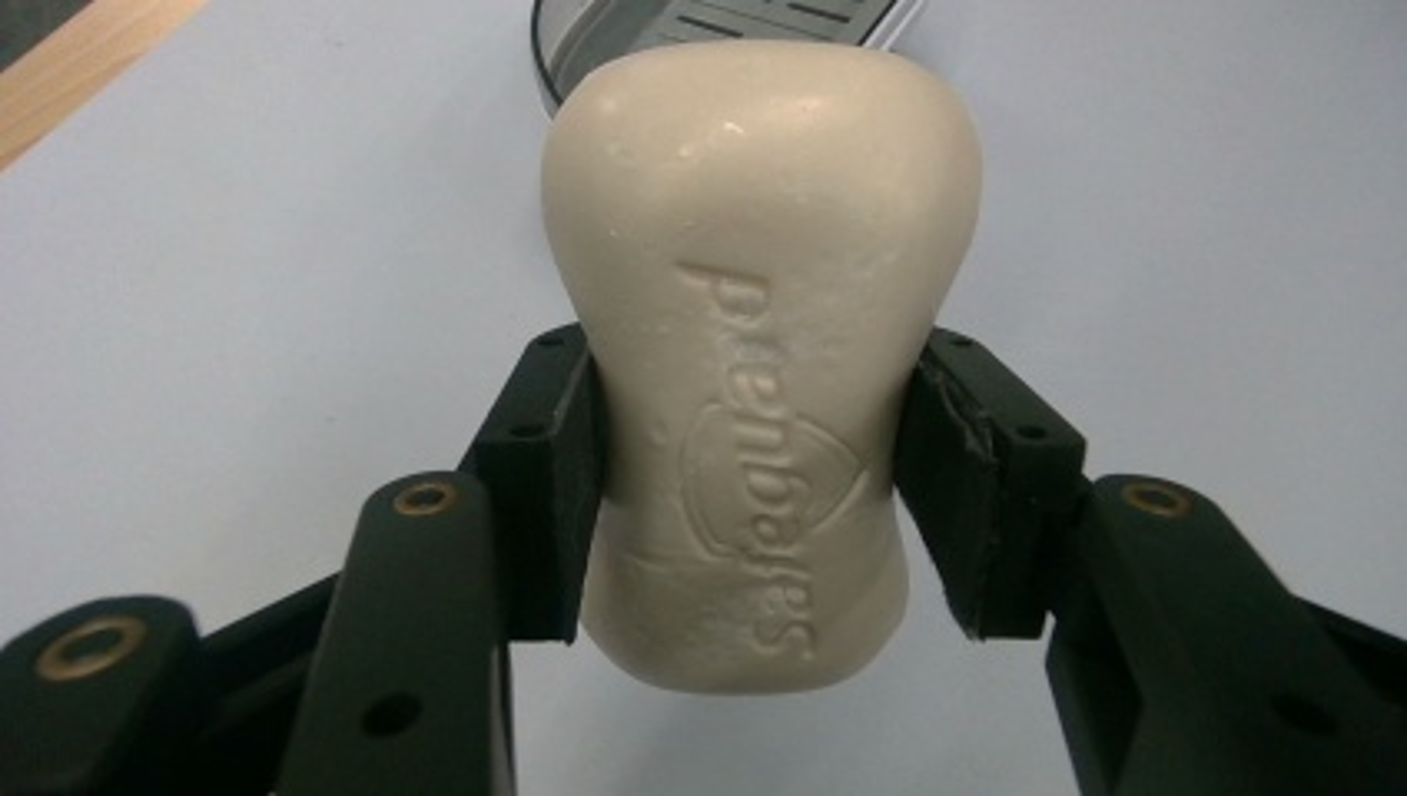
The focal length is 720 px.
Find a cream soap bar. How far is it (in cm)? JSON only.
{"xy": [764, 164], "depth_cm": 8.1}
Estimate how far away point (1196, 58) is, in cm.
24.9
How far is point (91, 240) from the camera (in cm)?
24.3
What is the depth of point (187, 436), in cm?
22.4
